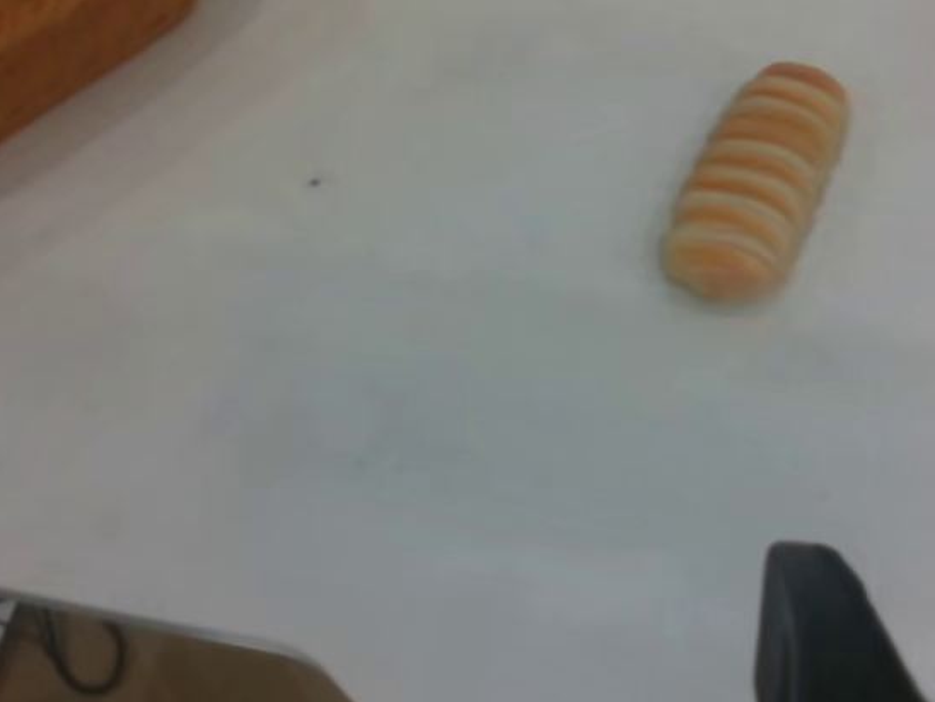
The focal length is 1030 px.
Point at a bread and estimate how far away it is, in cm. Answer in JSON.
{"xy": [754, 178], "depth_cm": 49.1}
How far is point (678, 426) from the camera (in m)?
0.470
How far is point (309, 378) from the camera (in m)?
0.492
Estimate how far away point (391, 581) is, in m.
0.441
